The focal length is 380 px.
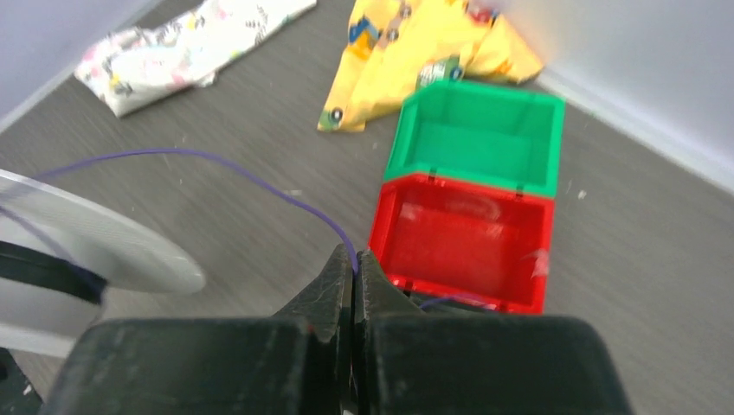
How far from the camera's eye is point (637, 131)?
474 millimetres

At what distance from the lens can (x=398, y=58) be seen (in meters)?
0.525

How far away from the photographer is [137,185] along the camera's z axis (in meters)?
0.513

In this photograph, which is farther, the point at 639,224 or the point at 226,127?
the point at 226,127

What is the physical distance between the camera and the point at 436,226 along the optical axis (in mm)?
452

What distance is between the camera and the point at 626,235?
43.0 cm

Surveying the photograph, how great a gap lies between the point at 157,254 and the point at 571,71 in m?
0.533

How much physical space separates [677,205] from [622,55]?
188 millimetres

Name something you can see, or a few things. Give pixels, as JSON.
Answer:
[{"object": "cable", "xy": [216, 158]}]

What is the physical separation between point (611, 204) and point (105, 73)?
0.699 metres

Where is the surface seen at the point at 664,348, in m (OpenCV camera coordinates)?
(0.317, 0.144, 0.388)

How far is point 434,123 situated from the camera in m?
0.494

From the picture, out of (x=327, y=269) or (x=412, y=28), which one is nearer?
(x=327, y=269)

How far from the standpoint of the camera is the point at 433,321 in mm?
35

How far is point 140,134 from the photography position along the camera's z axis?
21.27 inches

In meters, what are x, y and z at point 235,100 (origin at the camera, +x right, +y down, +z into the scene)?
(-0.186, -0.162, 0.543)

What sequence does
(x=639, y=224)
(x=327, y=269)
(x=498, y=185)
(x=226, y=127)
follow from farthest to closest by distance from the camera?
(x=226, y=127) > (x=639, y=224) > (x=498, y=185) > (x=327, y=269)

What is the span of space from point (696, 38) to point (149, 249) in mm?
528
